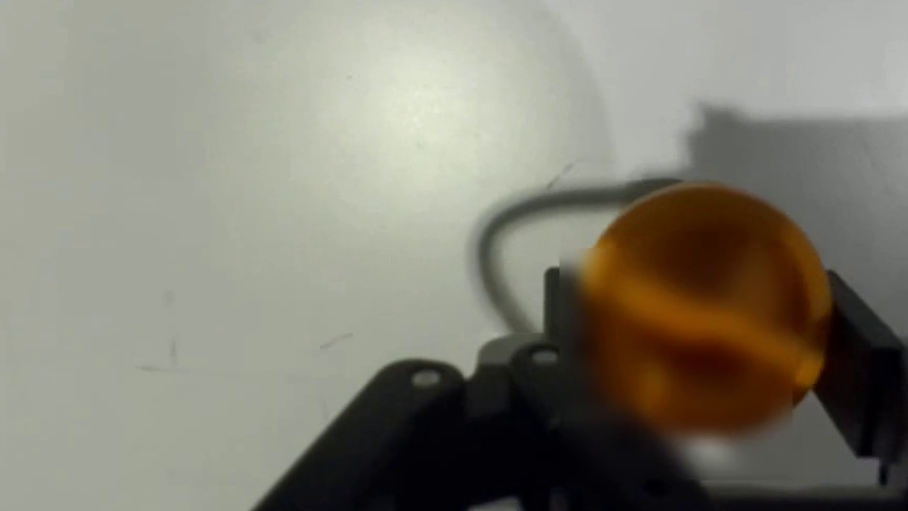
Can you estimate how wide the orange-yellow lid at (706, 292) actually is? 1.9 inches
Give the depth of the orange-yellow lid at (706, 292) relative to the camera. 5.8 inches
